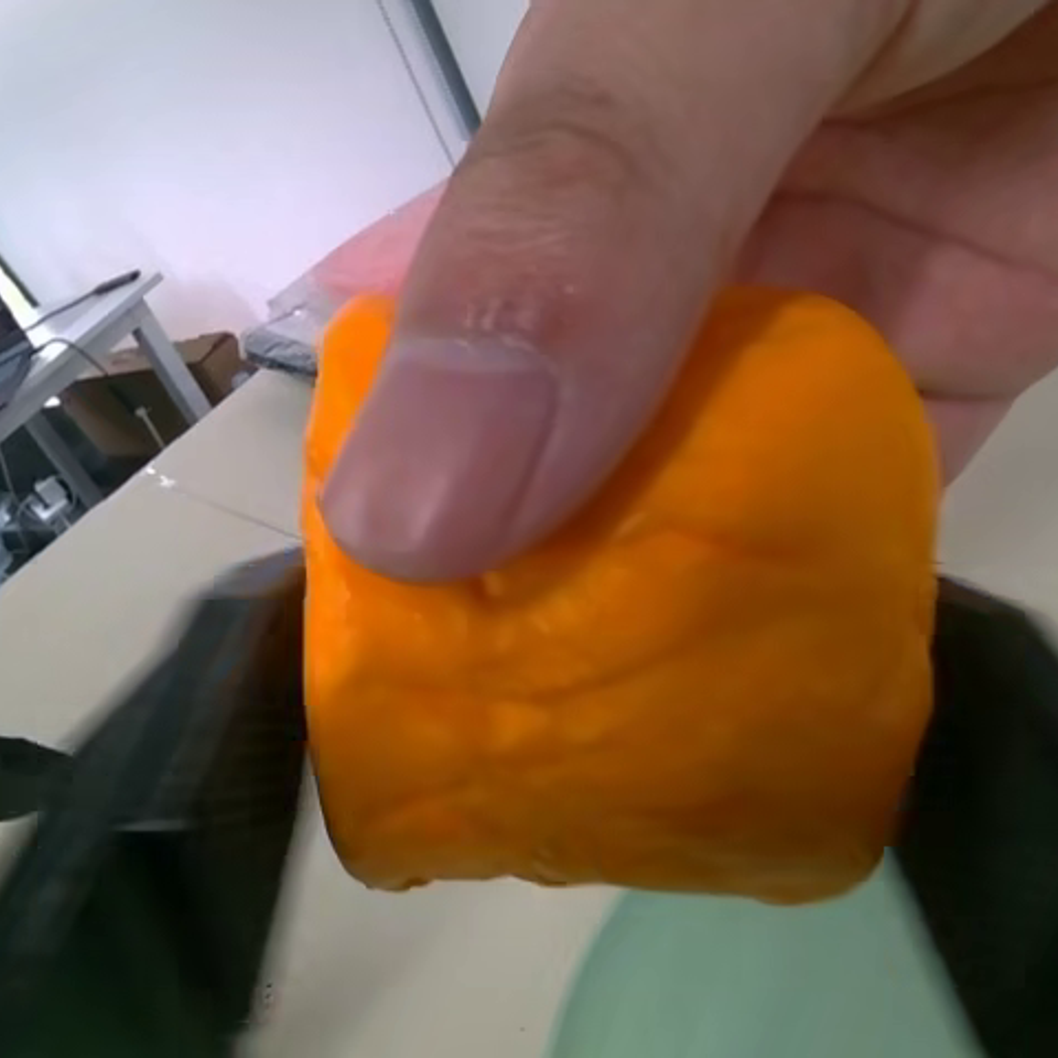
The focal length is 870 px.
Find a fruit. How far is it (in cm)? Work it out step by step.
Position in the image: (640, 640)
Edge pixels: (307, 596), (935, 596)
Apparent size = 935 − 307 = 628 px
Actual size ≈ 5.2 cm
Depth = focal length × actual size / apparent size = 870 × 5.2 / 628 = 7.2 cm
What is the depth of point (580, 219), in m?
0.064
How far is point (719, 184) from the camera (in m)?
0.067
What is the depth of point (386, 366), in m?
0.066
